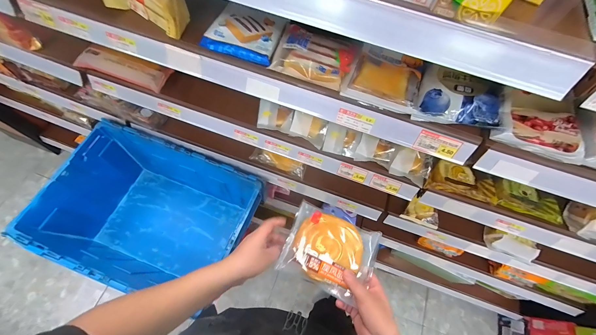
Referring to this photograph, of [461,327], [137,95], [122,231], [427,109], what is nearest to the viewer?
[427,109]

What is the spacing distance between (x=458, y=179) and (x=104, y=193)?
118.1 cm

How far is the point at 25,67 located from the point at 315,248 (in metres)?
1.13

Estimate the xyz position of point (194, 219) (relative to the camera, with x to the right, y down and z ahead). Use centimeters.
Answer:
(-42.1, 21.4, 105.0)

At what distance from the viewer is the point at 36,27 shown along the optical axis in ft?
2.13

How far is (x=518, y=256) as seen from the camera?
30.26 inches

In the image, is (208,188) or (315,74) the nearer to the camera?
(315,74)

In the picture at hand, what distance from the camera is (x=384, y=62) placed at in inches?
18.13

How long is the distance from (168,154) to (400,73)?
0.76 metres

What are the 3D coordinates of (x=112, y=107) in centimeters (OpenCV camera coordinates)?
(-59.6, -19.3, 82.7)

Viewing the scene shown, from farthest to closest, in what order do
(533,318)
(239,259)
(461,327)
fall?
1. (461,327)
2. (533,318)
3. (239,259)

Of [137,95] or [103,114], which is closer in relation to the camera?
[137,95]

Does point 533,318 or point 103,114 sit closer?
point 103,114

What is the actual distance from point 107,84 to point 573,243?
1.22 meters

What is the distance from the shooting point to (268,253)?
1.686 ft

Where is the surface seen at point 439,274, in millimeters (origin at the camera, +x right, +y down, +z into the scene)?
(703, 534, 1277)

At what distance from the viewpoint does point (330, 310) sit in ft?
3.63

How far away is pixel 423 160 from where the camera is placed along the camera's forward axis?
58.6 cm

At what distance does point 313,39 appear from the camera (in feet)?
1.50

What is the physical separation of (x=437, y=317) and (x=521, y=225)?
3.577 feet

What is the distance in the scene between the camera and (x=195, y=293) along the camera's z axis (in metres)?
0.43

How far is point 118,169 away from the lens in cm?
100.7

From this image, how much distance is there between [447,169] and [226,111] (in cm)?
61.0
